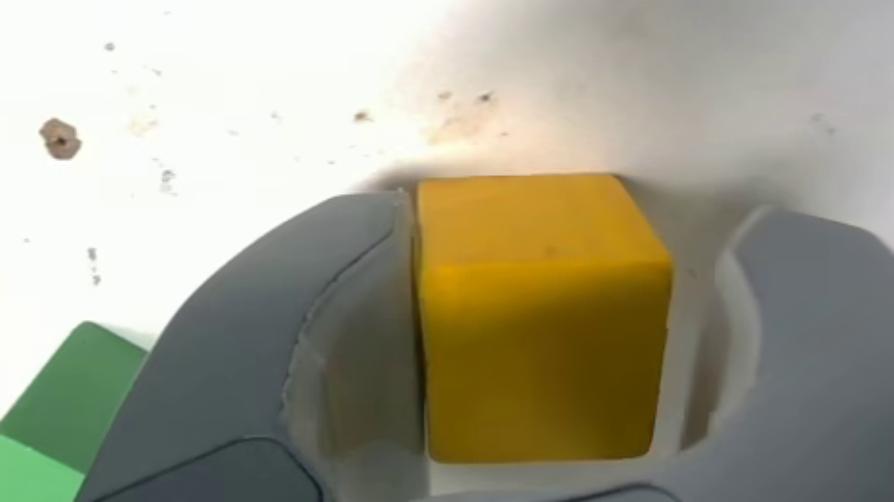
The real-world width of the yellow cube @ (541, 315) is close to 0.038 metres.
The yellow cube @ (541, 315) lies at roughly 0.115 metres from the camera.
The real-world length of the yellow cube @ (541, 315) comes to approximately 0.054 metres.
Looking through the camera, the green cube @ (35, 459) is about 0.135 metres away.
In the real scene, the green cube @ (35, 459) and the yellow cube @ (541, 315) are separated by 0.095 metres, point to point.
